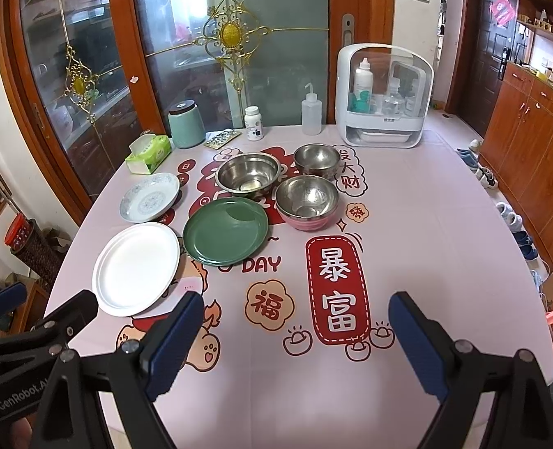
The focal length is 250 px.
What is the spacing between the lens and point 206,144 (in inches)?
29.58

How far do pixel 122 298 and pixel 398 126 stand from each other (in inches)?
30.75

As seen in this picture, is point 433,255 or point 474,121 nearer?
point 433,255

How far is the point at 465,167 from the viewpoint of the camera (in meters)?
0.59

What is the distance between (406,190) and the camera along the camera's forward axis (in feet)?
1.78

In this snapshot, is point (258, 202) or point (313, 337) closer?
point (313, 337)

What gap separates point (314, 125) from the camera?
0.72 metres

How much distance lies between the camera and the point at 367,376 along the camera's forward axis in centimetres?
29.8

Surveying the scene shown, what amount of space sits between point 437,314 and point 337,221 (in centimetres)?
26.8

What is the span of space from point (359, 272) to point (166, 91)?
0.82 meters

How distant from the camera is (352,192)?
55.3 cm

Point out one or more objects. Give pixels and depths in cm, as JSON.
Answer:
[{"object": "small steel bowl", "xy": [316, 161], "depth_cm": 58.5}, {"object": "pink-sided steel bowl", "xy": [307, 202], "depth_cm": 49.3}, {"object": "green plate", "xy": [226, 231], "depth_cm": 50.1}, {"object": "white plate", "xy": [137, 268], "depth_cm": 46.2}, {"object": "blue-patterned plate", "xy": [150, 196], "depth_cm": 61.1}, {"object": "large steel bowl", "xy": [249, 175], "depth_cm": 60.2}]

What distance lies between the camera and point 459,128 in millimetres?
2256

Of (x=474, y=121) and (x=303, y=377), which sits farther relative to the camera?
(x=474, y=121)

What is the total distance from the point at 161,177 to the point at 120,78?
4.323 ft

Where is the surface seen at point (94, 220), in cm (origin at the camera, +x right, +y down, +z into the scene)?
(-52.1, -1.0, 57.8)

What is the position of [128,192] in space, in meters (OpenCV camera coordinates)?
(-0.403, -0.084, 0.593)

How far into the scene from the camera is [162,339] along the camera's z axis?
0.08 meters
